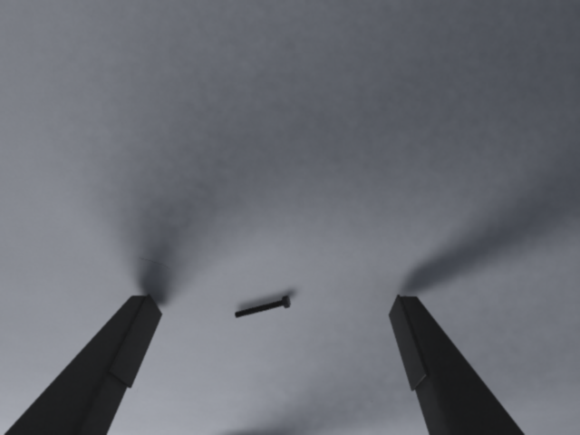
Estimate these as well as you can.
| the bolt @ column 265, row 306 depth value | 12cm. |
| measured distance the spot at pixel column 537, row 333 to the bolt @ column 265, row 306 | 15cm. |
| distant one of the spot at pixel column 563, row 166, the spot at pixel column 191, row 47 | The spot at pixel column 563, row 166. |
| the spot at pixel column 274, row 251 distance from viewpoint | 10cm. |
